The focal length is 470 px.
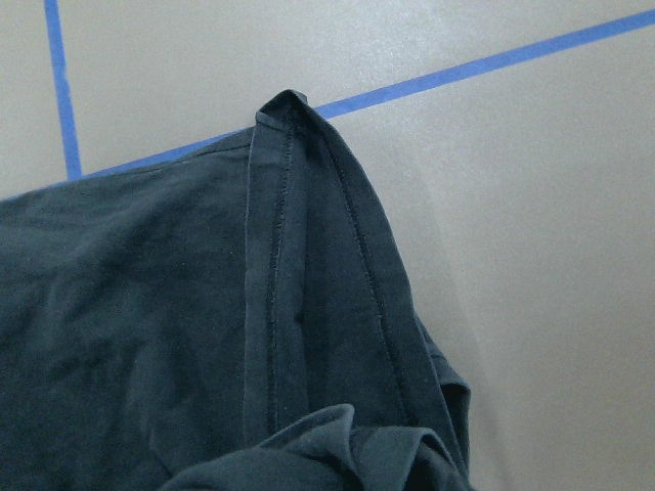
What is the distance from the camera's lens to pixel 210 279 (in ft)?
0.886

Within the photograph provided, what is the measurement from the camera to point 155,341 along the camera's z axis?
0.859ft

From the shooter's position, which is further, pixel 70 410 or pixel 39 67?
pixel 39 67

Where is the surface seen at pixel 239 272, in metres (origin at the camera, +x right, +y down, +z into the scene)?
(-0.050, 0.016, 0.268)

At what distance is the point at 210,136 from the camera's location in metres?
0.303

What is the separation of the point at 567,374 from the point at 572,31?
0.695ft

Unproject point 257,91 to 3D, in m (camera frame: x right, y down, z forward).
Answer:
(-0.046, -0.099, 0.308)

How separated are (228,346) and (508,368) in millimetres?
152

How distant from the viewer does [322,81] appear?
1.005 ft

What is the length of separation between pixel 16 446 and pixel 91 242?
0.390 feet

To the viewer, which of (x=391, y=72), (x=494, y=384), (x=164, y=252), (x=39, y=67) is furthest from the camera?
(x=39, y=67)

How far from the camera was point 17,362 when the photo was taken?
0.879 ft

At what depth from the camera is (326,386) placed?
0.252 meters

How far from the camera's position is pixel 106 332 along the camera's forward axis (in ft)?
0.867

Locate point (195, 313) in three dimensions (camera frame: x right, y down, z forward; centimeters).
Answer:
(-7.5, 3.9, 26.7)

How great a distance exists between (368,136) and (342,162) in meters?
0.028

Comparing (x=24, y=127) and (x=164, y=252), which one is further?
(x=24, y=127)

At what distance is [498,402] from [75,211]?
273mm

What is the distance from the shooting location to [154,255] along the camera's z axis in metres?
0.274

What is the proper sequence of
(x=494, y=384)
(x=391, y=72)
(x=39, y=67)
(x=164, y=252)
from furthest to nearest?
(x=39, y=67)
(x=391, y=72)
(x=164, y=252)
(x=494, y=384)

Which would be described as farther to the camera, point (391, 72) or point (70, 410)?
point (391, 72)

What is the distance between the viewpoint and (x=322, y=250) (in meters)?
0.271

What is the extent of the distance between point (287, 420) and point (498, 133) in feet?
0.676
